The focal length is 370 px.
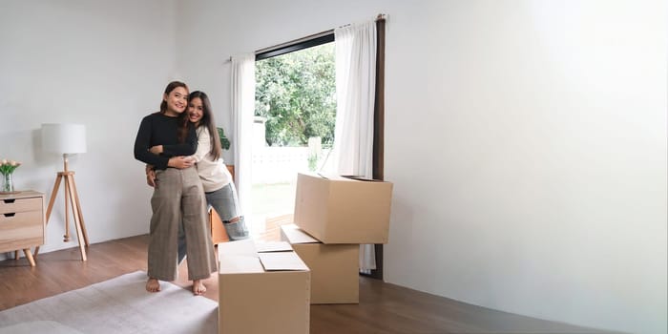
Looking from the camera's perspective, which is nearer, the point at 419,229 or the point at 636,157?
the point at 636,157

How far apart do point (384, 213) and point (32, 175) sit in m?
3.17

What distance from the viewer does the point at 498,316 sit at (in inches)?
86.0

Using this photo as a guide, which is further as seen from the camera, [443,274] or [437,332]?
[443,274]

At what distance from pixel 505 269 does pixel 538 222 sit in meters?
0.34

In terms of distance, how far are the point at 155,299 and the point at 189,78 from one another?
2.71 m

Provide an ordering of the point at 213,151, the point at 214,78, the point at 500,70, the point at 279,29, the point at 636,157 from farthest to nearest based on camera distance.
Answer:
1. the point at 214,78
2. the point at 279,29
3. the point at 213,151
4. the point at 500,70
5. the point at 636,157

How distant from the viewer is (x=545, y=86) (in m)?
2.05

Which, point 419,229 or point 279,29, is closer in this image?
point 419,229

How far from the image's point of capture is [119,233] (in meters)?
3.94

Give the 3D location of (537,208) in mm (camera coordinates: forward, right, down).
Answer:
(2098, 1147, 234)

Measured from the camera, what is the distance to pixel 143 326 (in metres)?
2.03

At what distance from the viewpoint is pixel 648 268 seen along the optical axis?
1.78m

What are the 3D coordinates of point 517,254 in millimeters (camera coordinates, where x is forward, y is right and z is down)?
(2160, 1065, 506)

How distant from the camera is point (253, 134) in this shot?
12.4 ft

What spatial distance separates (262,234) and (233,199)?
3.41ft

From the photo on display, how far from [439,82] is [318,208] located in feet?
3.76

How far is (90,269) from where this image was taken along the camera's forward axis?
2953mm

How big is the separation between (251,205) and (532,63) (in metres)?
2.72

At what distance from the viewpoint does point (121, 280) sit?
272cm

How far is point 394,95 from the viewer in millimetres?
2684

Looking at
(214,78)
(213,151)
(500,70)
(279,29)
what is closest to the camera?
(500,70)

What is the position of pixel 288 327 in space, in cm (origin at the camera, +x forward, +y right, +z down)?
(172, -21, 74)
